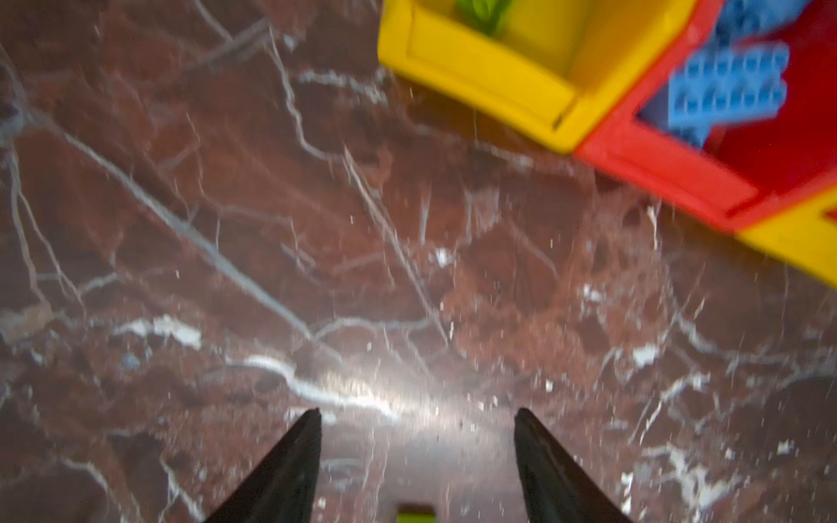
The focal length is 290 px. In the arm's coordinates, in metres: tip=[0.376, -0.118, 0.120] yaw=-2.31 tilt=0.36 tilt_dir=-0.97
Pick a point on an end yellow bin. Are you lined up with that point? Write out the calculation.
End yellow bin: at (547, 77)
Going straight down, the gripper lands at: (399, 318)
Gap right in the picture ≈ 0.074 m
Gap up in the picture ≈ 0.131 m
Picture right, in the arm's axes = (cos(yaw), sin(yaw)) = (cos(-2.31), sin(-2.31)) = (-0.674, -0.739)
Picture up, in the arm's axes = (-sin(yaw), cos(yaw)) = (0.739, -0.674)
Move = gap right · picture right + gap up · picture up = 0.074 · (-0.674, -0.739) + 0.131 · (0.739, -0.674) = (0.047, -0.143) m
Target = tip + move = (0.376, -0.118) + (0.047, -0.143) = (0.423, -0.261) m
Length of the move = √(0.047² + (-0.143)²) = 0.151 m
Lined up (within 0.02 m)? 0.151 ≥ 0.02, so no
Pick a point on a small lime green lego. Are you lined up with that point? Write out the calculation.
Small lime green lego: at (489, 20)
Going straight down, the gripper lands at: (399, 318)
Gap right in the picture ≈ 0.056 m
Gap up in the picture ≈ 0.177 m
Picture right, in the arm's axes = (cos(yaw), sin(yaw)) = (cos(-2.31), sin(-2.31)) = (-0.674, -0.739)
Picture up, in the arm's axes = (-sin(yaw), cos(yaw)) = (0.739, -0.674)
Move = gap right · picture right + gap up · picture up = 0.056 · (-0.674, -0.739) + 0.177 · (0.739, -0.674) = (0.093, -0.161) m
Target = tip + move = (0.376, -0.118) + (0.093, -0.161) = (0.469, -0.279) m
Length of the move = √(0.093² + (-0.161)²) = 0.186 m
Lined up (within 0.02 m)? 0.186 ≥ 0.02, so no
